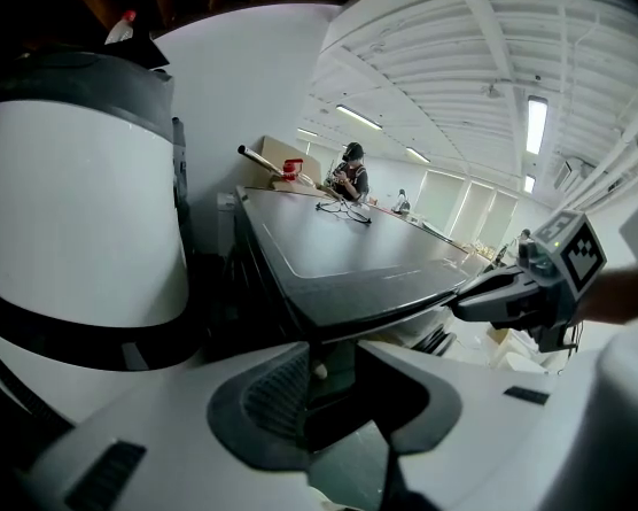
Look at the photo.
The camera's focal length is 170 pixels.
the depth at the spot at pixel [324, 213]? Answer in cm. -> ~40.2 centimetres
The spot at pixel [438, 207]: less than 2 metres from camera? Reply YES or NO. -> NO
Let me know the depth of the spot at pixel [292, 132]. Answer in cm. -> ~130.1 centimetres
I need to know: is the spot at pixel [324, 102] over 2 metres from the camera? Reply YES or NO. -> YES
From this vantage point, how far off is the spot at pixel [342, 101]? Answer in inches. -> ~117.8 inches
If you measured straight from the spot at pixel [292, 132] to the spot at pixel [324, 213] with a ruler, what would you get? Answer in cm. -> ~132.9 centimetres
